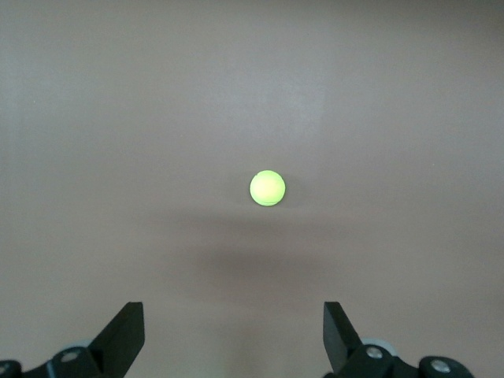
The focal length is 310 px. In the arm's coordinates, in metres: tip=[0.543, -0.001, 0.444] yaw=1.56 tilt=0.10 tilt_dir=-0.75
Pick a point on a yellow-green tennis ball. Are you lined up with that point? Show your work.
Yellow-green tennis ball: pixel (266, 184)
Spot straight below the gripper: (264, 190)
Gap right in the image ≈ 0.004 m
Gap up in the image ≈ 0.011 m
Image right, in the arm's axes = (cos(yaw), sin(yaw)) = (cos(1.56), sin(1.56)) = (0.011, 1.000)
Image up, in the arm's axes = (-sin(yaw), cos(yaw)) = (-1.000, 0.011)
Move = gap right · image right + gap up · image up = 0.004 · (0.011, 1.000) + 0.011 · (-1.000, 0.011) = (-0.011, 0.004) m
New position = tip + move = (0.543, -0.001) + (-0.011, 0.004) = (0.532, 0.003) m
Distance to move = √((-0.011)² + 0.004²) = 0.012 m
Lined up (within 0.02 m)? 0.012 < 0.02, so yes
